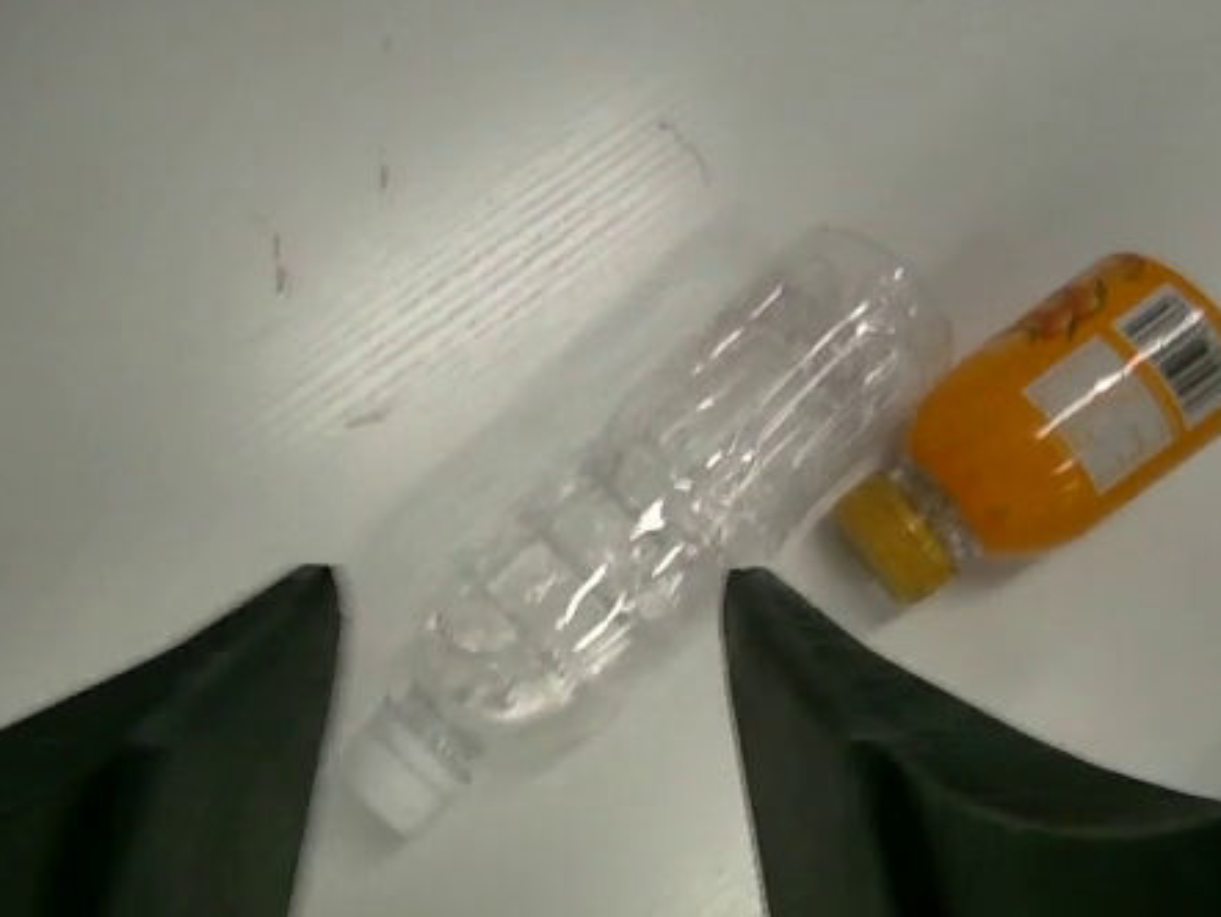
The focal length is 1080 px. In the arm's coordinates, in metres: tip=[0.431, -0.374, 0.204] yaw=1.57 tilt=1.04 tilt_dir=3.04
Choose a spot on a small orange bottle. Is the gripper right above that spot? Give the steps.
Small orange bottle: at (1125, 371)
Spot straight below the gripper: (460, 607)
Offset right in the image ≈ 0.177 m
Offset up in the image ≈ 0.061 m
Image right, in the arm's axes = (cos(yaw), sin(yaw)) = (cos(1.57), sin(1.57)) = (0.001, 1.000)
Image up, in the arm's axes = (-sin(yaw), cos(yaw)) = (-1.000, 0.001)
Move = offset right × image right + offset up × image up = 0.177 × (0.001, 1.000) + 0.061 × (-1.000, 0.001) = (-0.061, 0.177) m
New position = tip + move = (0.431, -0.374) + (-0.061, 0.177) = (0.370, -0.197) m
Length of the move = √((-0.061)² + 0.177²) = 0.187 m
Lined up (within 0.02 m)? 0.187 ≥ 0.02, so no
